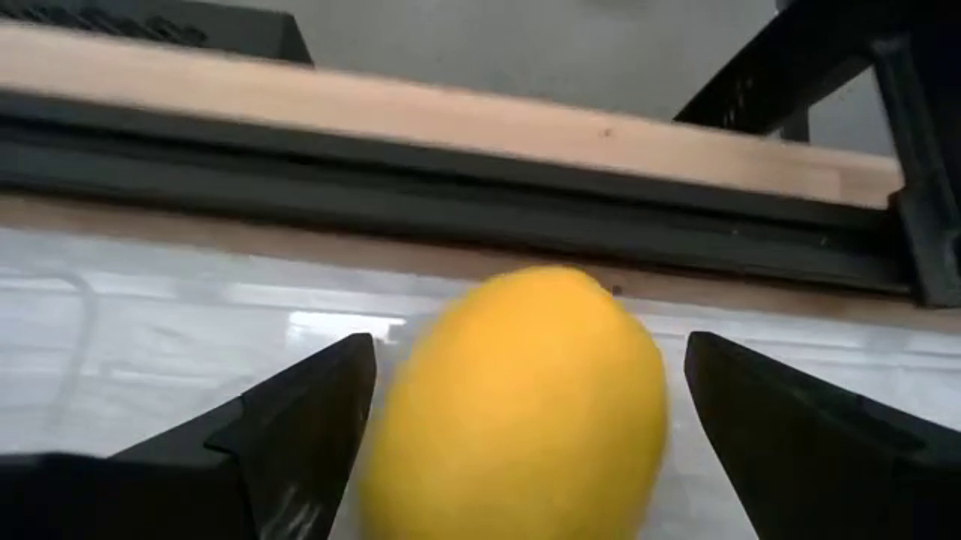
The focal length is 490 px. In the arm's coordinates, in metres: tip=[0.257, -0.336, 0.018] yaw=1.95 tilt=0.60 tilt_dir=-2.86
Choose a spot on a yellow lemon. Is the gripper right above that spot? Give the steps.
Yellow lemon: at (517, 405)
Going straight down, the gripper lands at: (530, 354)
Offset right in the image ≈ -0.005 m
Offset up in the image ≈ -0.011 m
Image right, in the arm's axes = (cos(yaw), sin(yaw)) = (cos(1.95), sin(1.95)) = (-0.370, 0.929)
Image up, in the arm's axes = (-sin(yaw), cos(yaw)) = (-0.929, -0.370)
Move = offset right × image right + offset up × image up = -0.005 × (-0.370, 0.929) + (-0.011) × (-0.929, -0.370) = (0.012, -0.001) m
Target = tip + move = (0.257, -0.336) + (0.012, -0.001) = (0.269, -0.337) m
Length of the move = √(0.012² + (-0.001)²) = 0.012 m
Lined up (within 0.02 m)? 0.012 < 0.02, so yes
